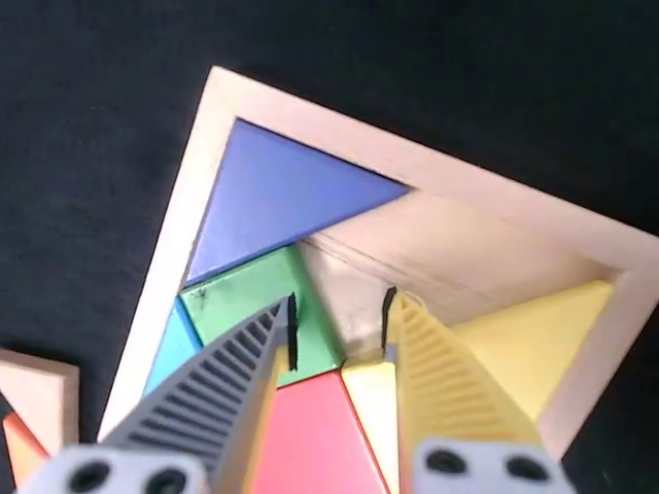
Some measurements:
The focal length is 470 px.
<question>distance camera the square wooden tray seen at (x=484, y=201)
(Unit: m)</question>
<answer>0.113 meters</answer>
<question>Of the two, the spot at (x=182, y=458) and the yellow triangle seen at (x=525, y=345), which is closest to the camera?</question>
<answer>the spot at (x=182, y=458)</answer>
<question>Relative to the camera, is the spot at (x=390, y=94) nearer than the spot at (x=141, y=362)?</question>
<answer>yes</answer>
